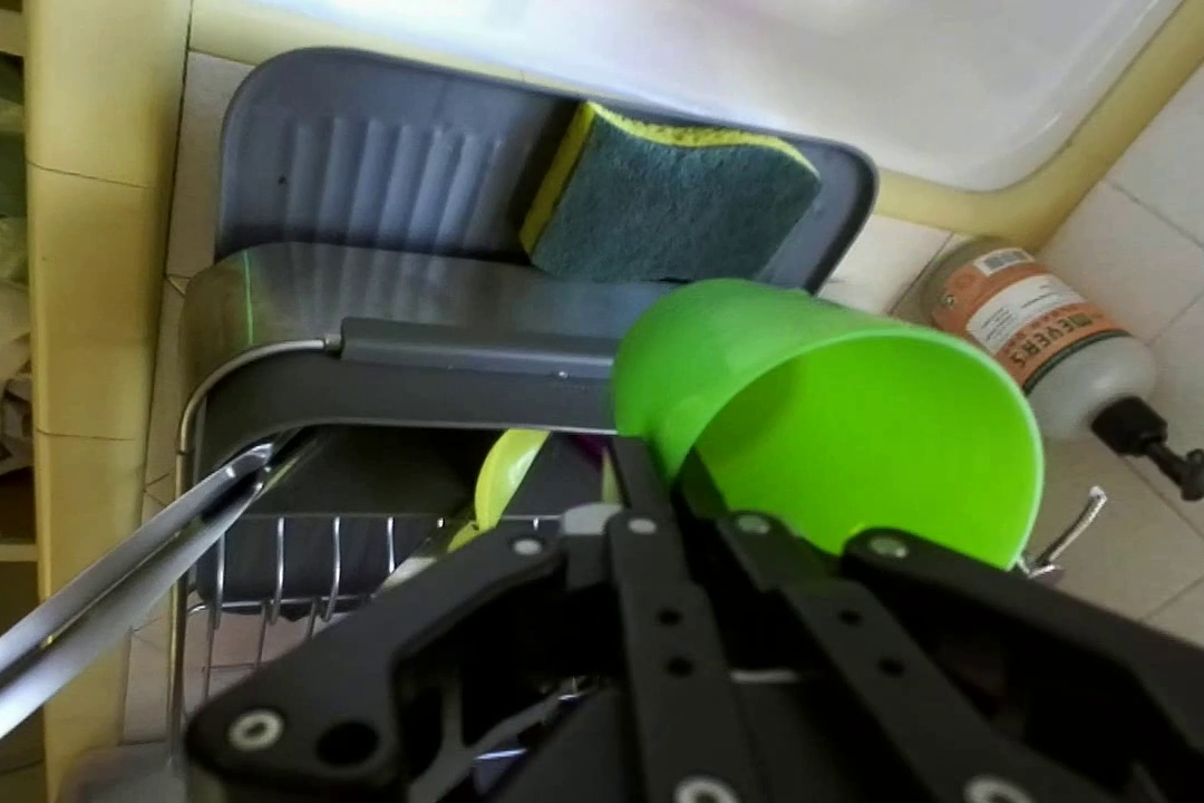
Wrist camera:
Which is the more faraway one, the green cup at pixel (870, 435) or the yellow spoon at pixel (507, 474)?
The yellow spoon
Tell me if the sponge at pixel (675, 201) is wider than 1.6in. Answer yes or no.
Yes
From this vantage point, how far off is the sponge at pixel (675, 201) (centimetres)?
34.5cm
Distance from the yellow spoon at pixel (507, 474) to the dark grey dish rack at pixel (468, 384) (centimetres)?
3.7cm
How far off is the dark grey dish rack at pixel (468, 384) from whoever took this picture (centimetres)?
29.8cm
